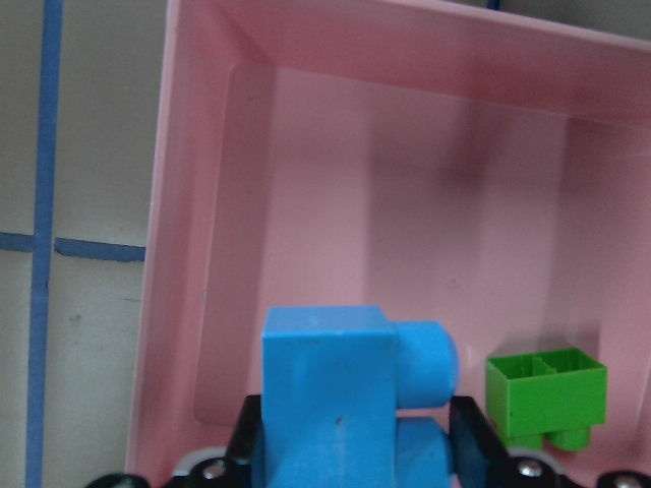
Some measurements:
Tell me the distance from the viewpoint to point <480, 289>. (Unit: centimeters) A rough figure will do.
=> Approx. 31 cm.
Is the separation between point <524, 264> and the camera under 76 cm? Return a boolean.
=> True
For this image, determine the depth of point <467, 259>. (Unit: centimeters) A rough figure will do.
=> Approx. 30 cm.
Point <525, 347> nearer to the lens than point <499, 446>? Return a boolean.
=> False
